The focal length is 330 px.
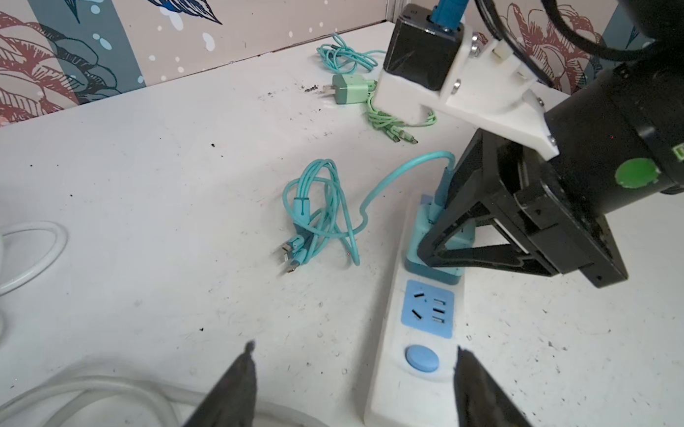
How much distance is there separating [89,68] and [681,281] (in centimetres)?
71.2

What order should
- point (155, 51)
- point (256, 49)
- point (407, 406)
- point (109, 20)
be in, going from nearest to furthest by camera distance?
point (407, 406) → point (109, 20) → point (155, 51) → point (256, 49)

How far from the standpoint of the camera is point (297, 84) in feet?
1.626

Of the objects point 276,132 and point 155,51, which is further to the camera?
point 155,51

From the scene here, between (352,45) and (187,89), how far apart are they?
12.32 inches

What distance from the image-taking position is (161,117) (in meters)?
0.418

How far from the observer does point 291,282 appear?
27.6 centimetres

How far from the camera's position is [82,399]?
0.218 metres

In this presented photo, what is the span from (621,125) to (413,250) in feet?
0.435

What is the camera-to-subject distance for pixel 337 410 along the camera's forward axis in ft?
0.720

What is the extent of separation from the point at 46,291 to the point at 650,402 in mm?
433

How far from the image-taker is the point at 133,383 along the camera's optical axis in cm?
22.4

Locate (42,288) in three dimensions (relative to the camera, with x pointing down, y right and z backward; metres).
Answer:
(0.051, -0.225, -0.264)

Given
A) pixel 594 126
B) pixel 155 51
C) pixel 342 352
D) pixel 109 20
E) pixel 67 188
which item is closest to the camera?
pixel 594 126

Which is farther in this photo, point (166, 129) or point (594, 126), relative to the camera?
point (166, 129)

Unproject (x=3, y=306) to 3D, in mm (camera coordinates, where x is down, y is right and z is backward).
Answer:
(61, -244, -254)

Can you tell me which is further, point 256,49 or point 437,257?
point 256,49

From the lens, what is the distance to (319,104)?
46.1 cm

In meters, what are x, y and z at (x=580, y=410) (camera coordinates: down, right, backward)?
(0.118, 0.155, -0.225)

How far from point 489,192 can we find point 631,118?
63 millimetres

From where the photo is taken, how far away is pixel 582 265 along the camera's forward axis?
150 millimetres

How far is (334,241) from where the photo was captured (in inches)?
11.96

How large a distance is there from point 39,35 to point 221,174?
302 mm
